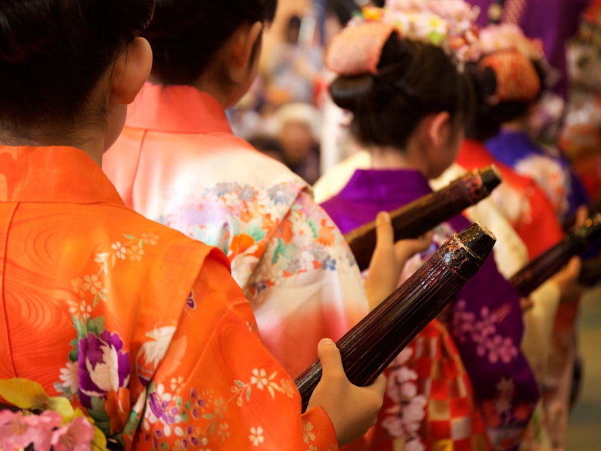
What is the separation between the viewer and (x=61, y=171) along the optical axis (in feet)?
2.62

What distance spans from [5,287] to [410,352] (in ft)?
2.77

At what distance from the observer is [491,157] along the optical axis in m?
2.25

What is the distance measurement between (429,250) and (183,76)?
582 mm

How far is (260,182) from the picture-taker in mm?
1132

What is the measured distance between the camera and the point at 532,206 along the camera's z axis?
2.20 m

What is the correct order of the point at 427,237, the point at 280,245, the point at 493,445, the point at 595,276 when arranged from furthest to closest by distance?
the point at 595,276 → the point at 493,445 → the point at 427,237 → the point at 280,245

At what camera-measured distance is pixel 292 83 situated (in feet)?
19.8

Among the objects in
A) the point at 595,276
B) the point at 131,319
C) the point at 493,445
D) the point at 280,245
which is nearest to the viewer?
the point at 131,319

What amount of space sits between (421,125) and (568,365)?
1150mm

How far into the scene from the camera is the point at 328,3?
19.0ft

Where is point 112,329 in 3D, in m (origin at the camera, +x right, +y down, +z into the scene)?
(-0.18, 0.10, 0.75)

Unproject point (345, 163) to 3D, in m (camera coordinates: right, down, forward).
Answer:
(0.12, -0.16, 2.03)

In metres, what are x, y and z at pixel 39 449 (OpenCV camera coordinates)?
(-0.24, 0.21, 0.72)

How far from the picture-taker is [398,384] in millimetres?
1422

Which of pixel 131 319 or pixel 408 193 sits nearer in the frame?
pixel 131 319

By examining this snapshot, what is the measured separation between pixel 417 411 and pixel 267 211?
0.55m

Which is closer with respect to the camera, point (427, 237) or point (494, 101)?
point (427, 237)

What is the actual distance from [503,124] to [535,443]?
42.2 inches

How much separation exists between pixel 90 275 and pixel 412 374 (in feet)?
2.67

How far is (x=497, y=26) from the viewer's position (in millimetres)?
2456

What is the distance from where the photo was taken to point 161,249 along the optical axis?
78cm

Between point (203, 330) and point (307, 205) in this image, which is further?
point (307, 205)
